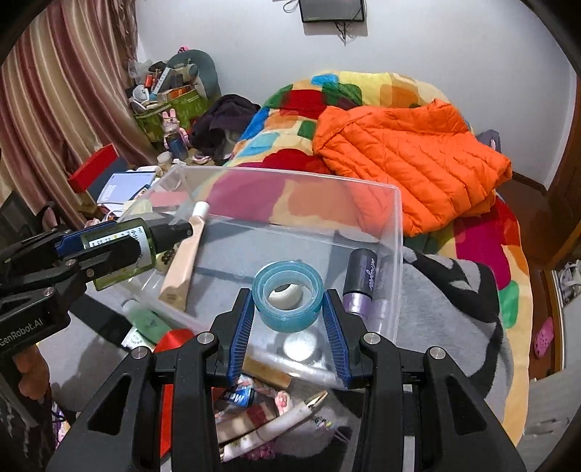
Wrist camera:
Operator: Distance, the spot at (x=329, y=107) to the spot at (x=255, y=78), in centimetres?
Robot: Just about 118.0 cm.
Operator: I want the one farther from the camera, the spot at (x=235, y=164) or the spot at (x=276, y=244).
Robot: The spot at (x=235, y=164), by depth.
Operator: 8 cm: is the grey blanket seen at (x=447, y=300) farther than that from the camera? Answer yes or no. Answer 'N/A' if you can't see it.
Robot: yes
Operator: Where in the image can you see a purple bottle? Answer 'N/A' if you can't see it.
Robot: (x=359, y=284)
